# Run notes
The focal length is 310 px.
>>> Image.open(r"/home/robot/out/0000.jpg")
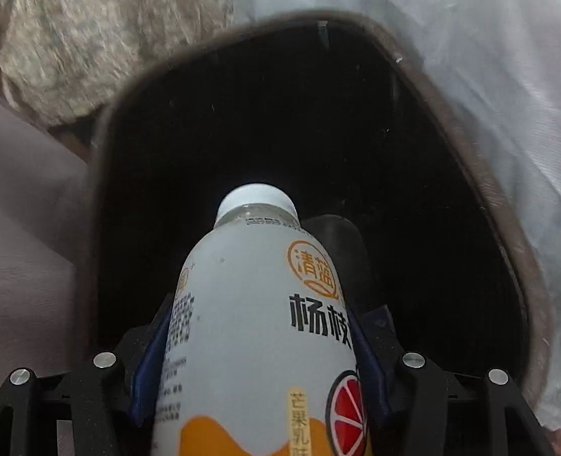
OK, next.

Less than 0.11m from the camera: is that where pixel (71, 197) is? No
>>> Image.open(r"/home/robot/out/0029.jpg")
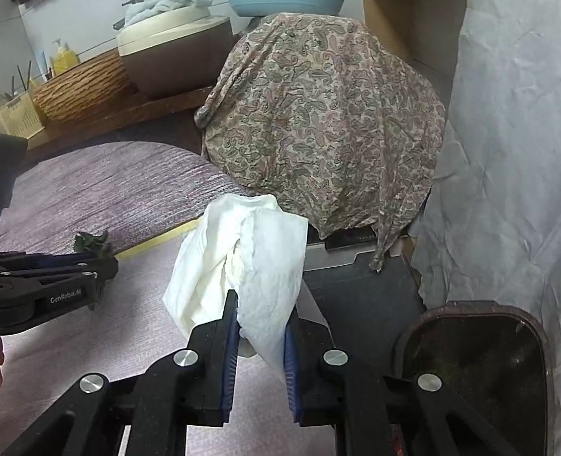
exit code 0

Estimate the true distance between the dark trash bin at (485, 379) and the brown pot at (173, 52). Roughly 0.816m
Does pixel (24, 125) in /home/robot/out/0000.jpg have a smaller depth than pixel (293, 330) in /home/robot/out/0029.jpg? No
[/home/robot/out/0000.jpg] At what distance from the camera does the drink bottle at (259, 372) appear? Roughly 0.063m
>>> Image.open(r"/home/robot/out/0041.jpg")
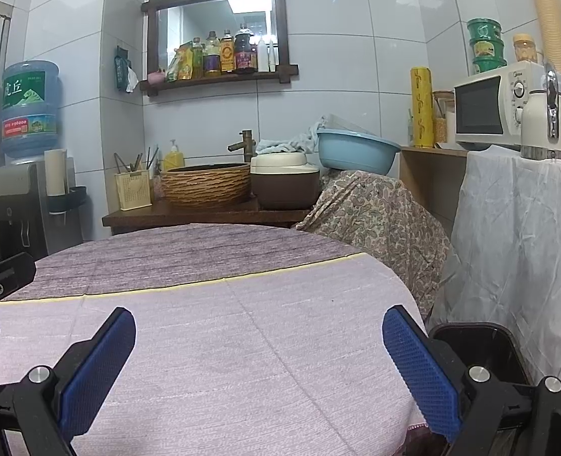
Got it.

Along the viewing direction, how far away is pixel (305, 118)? Roughly 1.402m
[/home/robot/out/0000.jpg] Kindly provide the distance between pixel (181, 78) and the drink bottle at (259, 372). Roughly 0.222m
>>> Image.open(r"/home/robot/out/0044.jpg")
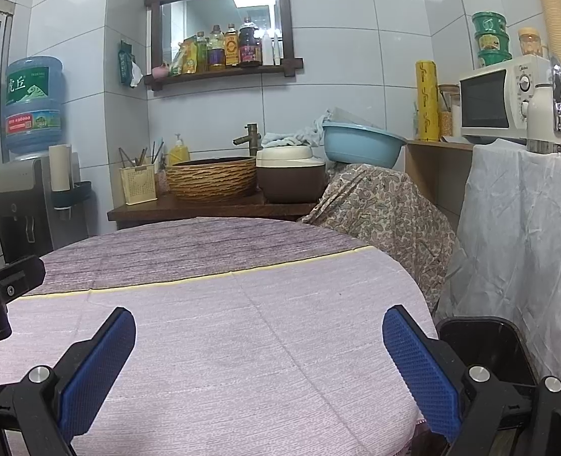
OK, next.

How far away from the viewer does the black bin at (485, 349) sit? Roughly 0.563m
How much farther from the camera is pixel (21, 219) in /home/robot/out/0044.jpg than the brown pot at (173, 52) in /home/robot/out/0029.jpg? 0.346m
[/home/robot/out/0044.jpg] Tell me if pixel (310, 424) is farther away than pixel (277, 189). No
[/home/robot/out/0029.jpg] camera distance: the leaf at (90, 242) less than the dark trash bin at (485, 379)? Yes
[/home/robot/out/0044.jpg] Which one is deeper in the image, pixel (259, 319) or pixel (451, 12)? Pixel (451, 12)
